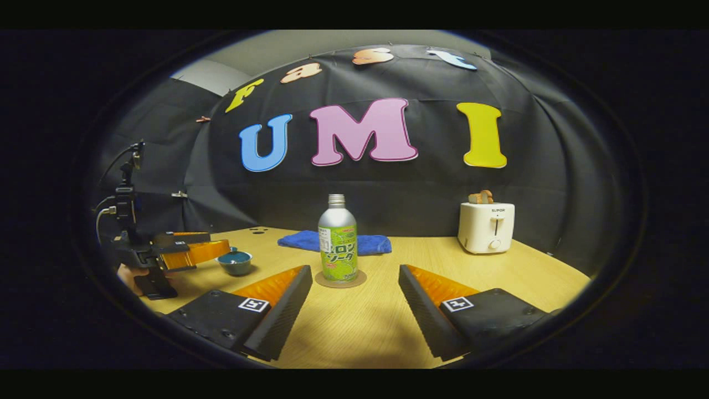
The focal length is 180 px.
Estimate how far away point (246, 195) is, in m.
0.70
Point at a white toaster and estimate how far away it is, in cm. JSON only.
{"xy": [486, 226], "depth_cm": 35.4}
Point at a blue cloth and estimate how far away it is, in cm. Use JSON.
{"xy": [373, 244], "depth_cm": 50.3}
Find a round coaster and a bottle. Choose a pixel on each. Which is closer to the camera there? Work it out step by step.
Round coaster: at (321, 280), depth ≈ 31.4 cm
Bottle: at (338, 223), depth ≈ 28.3 cm
Depths: 28.3 < 31.4
Answer: bottle
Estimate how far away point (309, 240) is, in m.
0.55
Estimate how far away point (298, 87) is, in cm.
56.1
